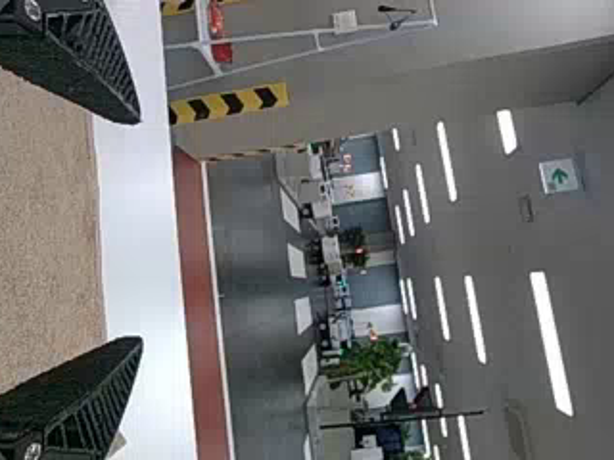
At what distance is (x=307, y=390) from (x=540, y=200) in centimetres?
467.5

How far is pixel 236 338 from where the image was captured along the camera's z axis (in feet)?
11.741

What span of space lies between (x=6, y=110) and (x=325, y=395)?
8300 mm

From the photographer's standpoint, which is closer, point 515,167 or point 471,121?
point 515,167

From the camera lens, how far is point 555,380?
12.144 ft

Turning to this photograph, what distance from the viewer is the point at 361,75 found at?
2176 millimetres

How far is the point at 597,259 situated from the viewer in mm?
2872

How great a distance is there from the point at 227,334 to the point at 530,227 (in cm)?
290.1

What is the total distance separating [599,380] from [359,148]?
918.1cm

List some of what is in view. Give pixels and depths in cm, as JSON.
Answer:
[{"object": "green arrow sign", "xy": [559, 177], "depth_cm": 287.1}]

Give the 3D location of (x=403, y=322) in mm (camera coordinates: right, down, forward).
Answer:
(2574, 2475, 11075)

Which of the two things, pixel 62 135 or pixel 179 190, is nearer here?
pixel 62 135

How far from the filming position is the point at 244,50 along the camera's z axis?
2.269 m

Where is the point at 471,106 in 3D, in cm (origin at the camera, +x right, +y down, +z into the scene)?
(106.0, -80.1, 267.9)

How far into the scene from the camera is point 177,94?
2.274m

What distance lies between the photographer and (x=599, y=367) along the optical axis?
3024 mm

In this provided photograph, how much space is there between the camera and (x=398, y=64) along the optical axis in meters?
2.155

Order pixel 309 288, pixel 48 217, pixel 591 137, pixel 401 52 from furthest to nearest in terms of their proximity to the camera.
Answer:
pixel 309 288 > pixel 591 137 > pixel 401 52 > pixel 48 217
